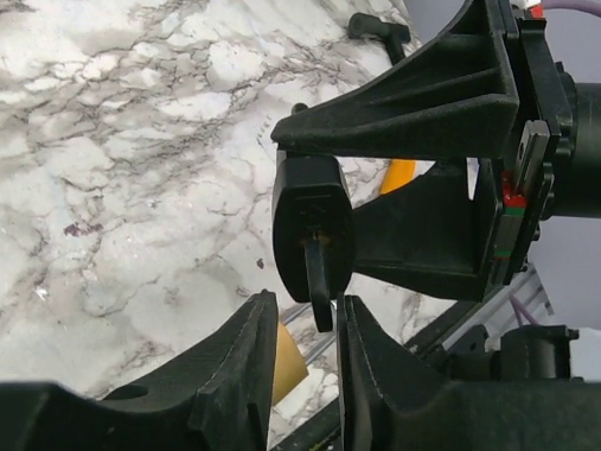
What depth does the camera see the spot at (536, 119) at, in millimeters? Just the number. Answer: 159
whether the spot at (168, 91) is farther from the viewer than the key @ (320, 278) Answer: Yes
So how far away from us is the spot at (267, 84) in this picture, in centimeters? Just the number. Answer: 48.7
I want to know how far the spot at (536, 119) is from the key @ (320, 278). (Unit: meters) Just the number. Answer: 0.094
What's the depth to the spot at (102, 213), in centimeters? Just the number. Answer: 34.1
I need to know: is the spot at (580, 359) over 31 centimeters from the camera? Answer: Yes
